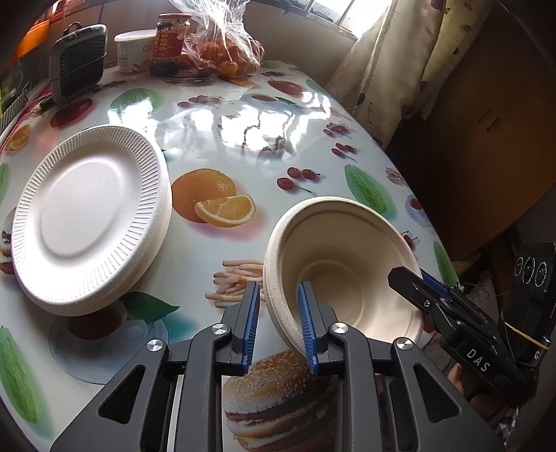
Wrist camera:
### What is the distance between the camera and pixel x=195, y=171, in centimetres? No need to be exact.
20

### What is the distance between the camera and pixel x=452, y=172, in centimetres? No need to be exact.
68

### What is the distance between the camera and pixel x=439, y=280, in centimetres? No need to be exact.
26

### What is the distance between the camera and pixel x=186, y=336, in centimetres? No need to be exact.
13

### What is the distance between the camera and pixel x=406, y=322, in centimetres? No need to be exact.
14

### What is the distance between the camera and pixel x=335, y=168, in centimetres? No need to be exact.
29

